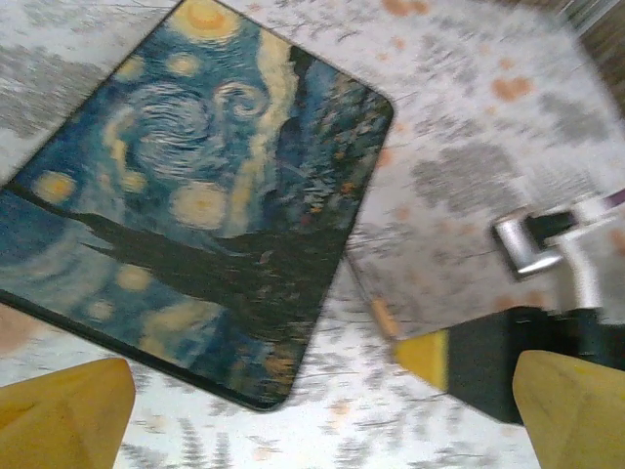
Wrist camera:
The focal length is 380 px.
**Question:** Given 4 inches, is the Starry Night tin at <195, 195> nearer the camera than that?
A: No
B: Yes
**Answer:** A

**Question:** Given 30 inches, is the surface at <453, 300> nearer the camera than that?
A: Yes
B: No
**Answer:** A

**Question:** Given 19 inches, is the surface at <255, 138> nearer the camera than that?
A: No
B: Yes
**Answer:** B

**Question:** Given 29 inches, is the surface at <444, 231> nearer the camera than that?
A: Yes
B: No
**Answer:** A

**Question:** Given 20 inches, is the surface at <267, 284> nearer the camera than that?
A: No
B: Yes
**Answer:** B

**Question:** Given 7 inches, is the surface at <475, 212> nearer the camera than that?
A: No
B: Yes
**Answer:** A

